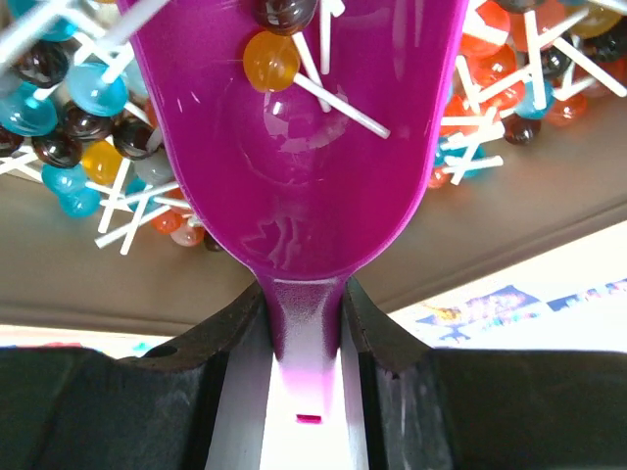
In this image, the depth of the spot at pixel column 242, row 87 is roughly 4 inches.
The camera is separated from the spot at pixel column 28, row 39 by 4 inches.
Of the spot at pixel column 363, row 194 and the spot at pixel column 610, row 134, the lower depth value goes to the spot at pixel column 363, row 194.
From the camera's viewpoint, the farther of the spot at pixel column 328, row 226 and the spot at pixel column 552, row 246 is the spot at pixel column 552, row 246.
